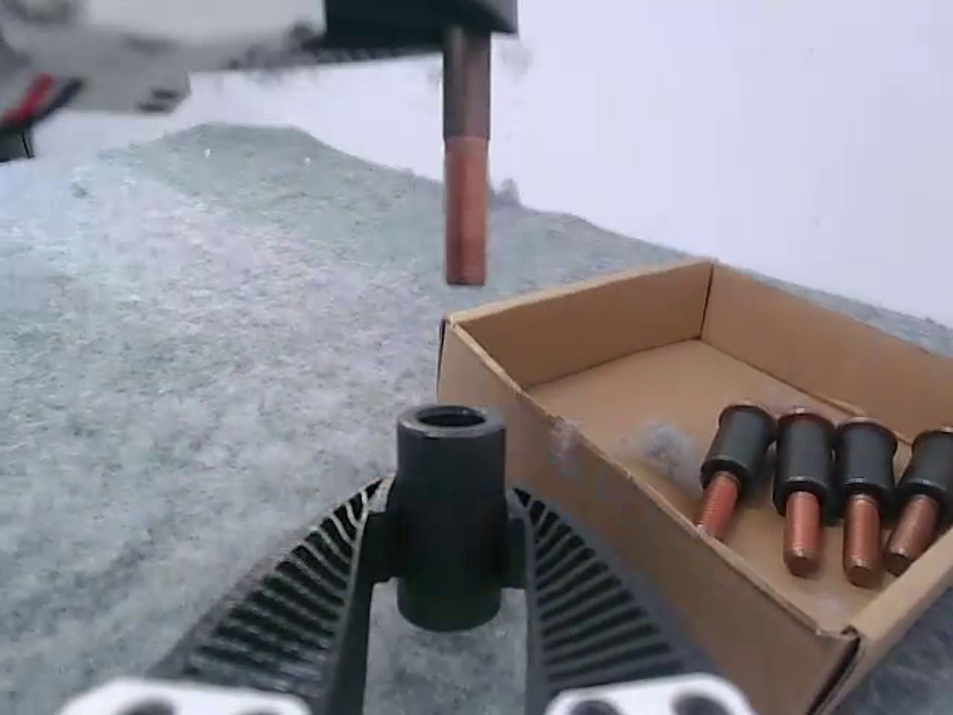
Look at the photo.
Input: How wide is the black sleeve where the fingers would close on it? Round it.
Output: Around 2 cm
Input: Looking at this photo, what's the depth of the box? Round it.
Output: Around 16 cm
